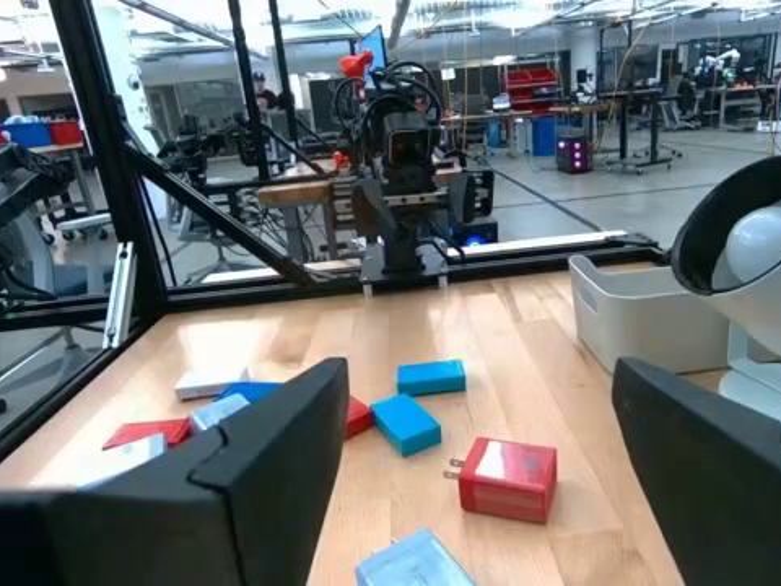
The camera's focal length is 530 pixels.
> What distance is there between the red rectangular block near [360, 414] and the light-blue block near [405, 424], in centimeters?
4.4 cm.
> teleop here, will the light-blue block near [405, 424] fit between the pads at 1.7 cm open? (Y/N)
N.
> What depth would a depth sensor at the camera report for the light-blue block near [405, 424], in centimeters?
41.1 cm.
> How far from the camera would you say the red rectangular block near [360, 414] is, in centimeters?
43.2 cm.
